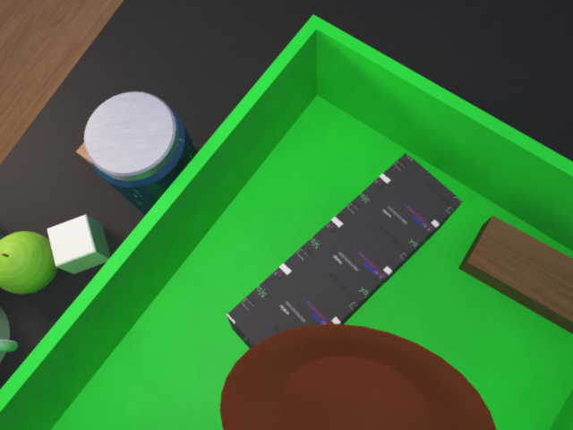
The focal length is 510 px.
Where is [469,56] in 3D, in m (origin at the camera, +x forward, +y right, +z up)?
(0.586, 0.213, 0.183)

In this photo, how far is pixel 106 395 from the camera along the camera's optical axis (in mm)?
496

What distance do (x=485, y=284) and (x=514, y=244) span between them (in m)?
0.05

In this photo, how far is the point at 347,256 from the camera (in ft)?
1.36

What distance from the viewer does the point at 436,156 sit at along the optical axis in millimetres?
524

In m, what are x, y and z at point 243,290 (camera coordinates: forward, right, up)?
(0.518, -0.045, -0.078)

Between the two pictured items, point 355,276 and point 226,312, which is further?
point 226,312

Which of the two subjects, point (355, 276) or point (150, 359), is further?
point (150, 359)

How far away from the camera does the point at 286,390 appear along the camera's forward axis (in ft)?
1.24

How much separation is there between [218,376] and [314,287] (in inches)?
6.36

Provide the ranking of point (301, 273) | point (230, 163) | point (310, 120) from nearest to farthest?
1. point (301, 273)
2. point (230, 163)
3. point (310, 120)

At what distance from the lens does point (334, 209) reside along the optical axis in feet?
1.77

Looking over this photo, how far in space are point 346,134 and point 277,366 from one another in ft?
0.96

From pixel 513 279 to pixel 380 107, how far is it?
8.30 inches

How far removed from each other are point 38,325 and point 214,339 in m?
0.19

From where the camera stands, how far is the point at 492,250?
1.582 feet

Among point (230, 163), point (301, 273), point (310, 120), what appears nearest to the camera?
point (301, 273)

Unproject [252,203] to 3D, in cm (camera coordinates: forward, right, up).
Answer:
(54.6, -3.6, 1.2)

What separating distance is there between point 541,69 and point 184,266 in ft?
1.50

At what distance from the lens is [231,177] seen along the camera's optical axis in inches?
19.93

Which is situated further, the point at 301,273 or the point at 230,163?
the point at 230,163

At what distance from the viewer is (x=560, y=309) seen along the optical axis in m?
0.46

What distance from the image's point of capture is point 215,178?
0.47 m
